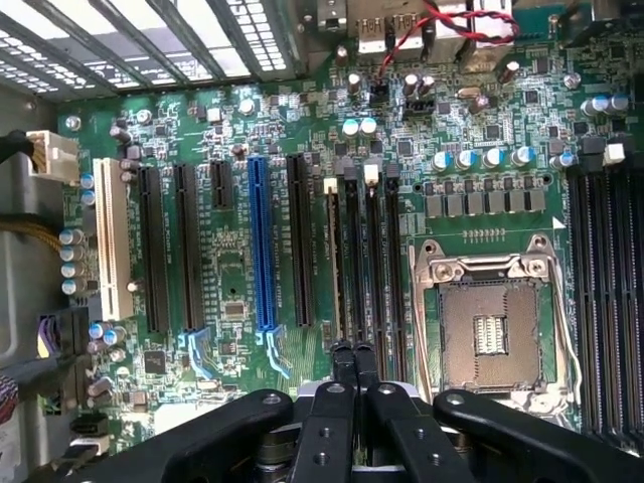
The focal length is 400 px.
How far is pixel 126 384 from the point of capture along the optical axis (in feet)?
0.727

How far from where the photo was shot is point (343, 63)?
0.207m

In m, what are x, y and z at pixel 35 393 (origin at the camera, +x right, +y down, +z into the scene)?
(-0.116, 0.060, 0.160)

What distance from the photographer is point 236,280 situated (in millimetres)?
216

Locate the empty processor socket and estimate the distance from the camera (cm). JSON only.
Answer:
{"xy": [489, 333], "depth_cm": 20.5}

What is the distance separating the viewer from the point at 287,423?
100mm

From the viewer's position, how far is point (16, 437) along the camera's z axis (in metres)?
0.199

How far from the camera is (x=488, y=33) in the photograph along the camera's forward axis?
177mm

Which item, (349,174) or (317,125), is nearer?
(349,174)

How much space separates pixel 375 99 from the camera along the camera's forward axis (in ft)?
0.668

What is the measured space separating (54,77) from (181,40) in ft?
0.250

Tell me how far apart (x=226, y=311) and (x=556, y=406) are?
0.179m

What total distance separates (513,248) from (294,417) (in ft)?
0.503

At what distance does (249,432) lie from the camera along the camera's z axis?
9.2 cm

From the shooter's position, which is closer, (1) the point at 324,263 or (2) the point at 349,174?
(2) the point at 349,174

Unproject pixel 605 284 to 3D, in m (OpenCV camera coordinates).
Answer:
(0.144, 0.019, 0.198)

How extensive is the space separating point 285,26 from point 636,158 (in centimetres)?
17.0
